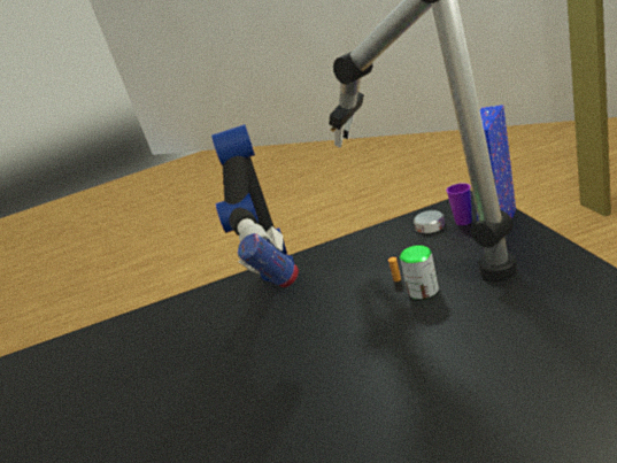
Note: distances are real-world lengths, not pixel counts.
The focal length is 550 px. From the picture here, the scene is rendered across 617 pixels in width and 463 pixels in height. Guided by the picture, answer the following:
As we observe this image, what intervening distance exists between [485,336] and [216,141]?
0.756 metres

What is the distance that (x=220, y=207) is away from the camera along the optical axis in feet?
4.504

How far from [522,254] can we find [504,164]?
253 millimetres

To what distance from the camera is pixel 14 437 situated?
50.21 inches

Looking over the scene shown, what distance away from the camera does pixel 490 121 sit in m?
1.389

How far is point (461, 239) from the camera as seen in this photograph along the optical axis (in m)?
1.534

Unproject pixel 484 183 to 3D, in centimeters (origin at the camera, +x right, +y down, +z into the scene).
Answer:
(38.7, -10.6, 123.4)

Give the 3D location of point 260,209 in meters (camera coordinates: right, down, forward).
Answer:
(-0.131, -0.059, 1.483)

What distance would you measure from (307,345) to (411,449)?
39.9cm

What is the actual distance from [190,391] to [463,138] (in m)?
0.832

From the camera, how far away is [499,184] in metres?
1.439

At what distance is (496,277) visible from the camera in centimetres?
131.2

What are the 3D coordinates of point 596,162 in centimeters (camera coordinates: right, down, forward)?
(128.4, -30.7, 251.2)

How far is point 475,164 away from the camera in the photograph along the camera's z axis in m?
1.221

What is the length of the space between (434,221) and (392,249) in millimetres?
148

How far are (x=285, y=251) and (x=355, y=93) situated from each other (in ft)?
1.583

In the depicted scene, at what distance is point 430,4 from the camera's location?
1120mm

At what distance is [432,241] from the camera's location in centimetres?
156.4
